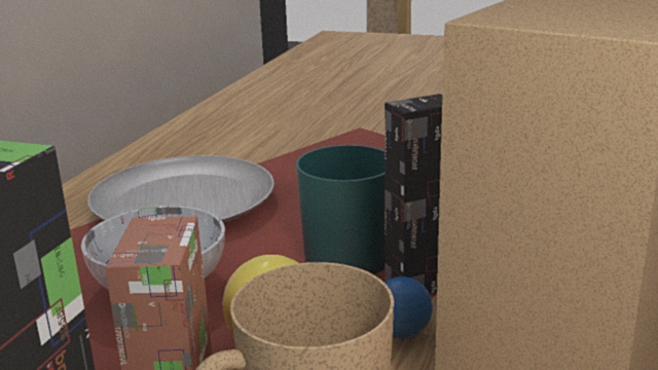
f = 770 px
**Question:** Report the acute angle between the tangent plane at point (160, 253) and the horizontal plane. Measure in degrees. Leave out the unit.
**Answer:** 0

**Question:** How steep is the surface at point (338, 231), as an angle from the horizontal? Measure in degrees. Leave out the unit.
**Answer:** 88

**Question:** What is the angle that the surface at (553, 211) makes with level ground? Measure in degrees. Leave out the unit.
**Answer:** 90

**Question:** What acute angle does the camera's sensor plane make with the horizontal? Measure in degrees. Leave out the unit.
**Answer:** 67

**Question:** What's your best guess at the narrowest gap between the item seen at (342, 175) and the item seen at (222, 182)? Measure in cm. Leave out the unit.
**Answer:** 7.4

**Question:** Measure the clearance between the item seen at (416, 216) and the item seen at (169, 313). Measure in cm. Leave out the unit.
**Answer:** 15.1

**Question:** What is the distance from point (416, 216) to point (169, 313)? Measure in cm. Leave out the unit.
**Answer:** 20.4

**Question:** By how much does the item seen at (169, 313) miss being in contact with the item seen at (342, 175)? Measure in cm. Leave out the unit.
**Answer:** 12.5

